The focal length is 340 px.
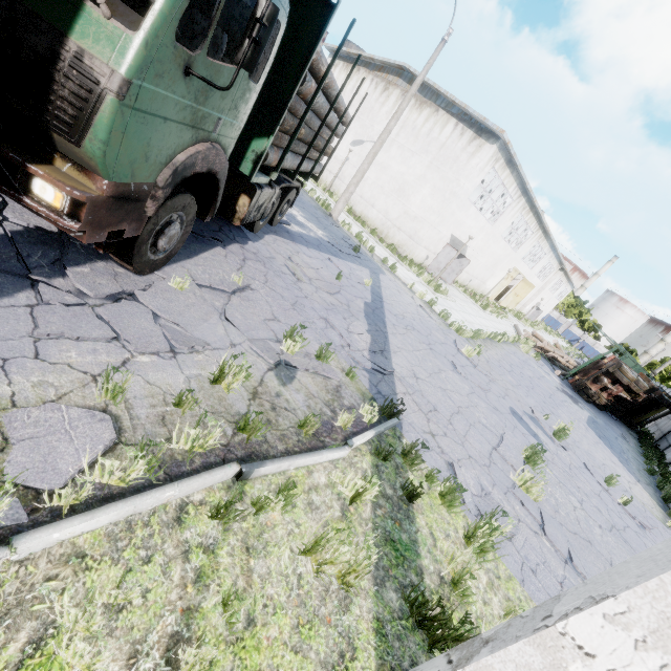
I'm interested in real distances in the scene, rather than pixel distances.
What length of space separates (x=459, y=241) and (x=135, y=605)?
969 inches

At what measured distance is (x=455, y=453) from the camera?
19.1 ft

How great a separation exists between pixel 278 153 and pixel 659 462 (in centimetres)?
2310

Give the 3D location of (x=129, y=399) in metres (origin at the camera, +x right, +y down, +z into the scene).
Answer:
(-1.87, 0.59, 3.04)

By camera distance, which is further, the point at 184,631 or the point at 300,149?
the point at 300,149

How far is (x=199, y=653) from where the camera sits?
188 cm

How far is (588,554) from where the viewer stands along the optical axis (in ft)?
19.1

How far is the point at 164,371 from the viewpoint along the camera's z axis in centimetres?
352

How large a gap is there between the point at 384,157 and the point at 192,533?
24.0m

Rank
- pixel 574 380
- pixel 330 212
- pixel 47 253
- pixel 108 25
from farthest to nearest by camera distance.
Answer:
1. pixel 574 380
2. pixel 330 212
3. pixel 47 253
4. pixel 108 25

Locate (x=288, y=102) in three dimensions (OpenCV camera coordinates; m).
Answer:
(-0.65, -3.24, 4.66)

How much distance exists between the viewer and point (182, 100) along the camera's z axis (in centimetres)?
302

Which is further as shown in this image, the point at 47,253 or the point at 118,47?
the point at 47,253

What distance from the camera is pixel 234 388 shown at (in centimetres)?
372

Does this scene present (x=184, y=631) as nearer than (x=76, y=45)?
Yes

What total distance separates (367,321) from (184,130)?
5.84 m

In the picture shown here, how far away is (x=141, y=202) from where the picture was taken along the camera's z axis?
3369mm

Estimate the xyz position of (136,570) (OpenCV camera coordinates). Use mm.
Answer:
(-1282, 1518, 2164)

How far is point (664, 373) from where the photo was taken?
2280 inches

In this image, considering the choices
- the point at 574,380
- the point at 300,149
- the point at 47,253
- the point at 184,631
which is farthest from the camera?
the point at 574,380

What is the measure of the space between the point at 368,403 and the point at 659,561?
397 cm

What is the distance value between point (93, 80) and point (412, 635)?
16.4 feet

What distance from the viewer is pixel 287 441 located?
12.4 ft
